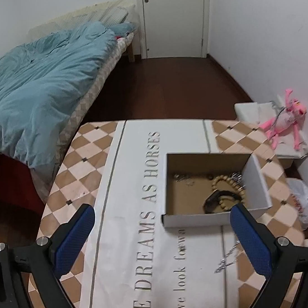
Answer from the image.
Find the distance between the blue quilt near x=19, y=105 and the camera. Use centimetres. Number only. 35
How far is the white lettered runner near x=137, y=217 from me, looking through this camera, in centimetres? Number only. 30
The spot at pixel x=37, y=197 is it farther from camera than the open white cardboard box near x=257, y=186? yes
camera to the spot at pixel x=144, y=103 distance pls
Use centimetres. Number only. 136
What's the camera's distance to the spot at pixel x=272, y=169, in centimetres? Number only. 35
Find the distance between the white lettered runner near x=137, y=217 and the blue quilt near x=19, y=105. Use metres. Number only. 0.43
